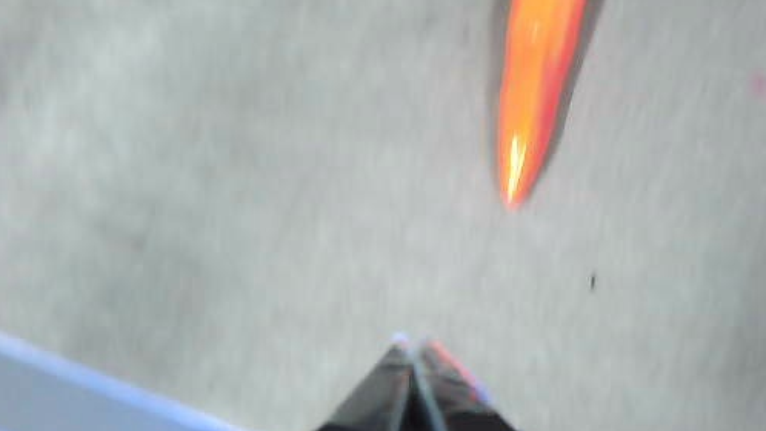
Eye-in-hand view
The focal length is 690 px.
Where's the orange carrot located at (539, 37) relative to the claw, left or right? Tell me briefly. Looks like right.
